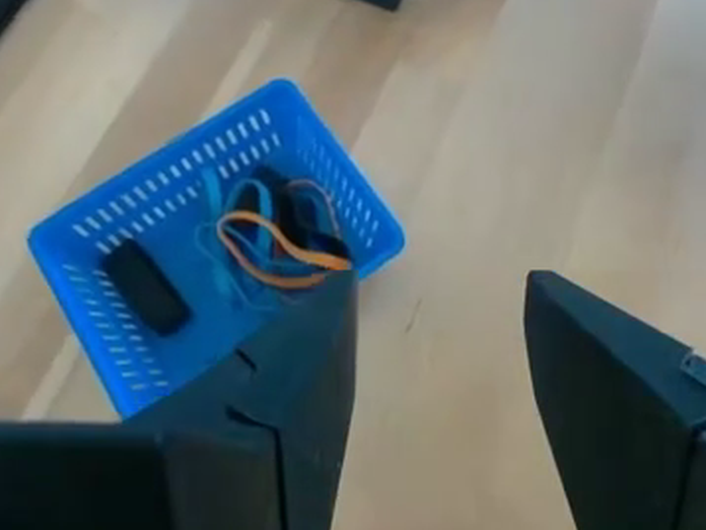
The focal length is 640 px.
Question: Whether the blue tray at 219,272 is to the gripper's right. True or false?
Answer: False.

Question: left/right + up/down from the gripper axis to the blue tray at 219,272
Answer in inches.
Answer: Left by 3.8 in, then down by 4.0 in.

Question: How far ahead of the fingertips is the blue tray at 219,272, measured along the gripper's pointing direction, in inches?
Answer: About 8.1 in.

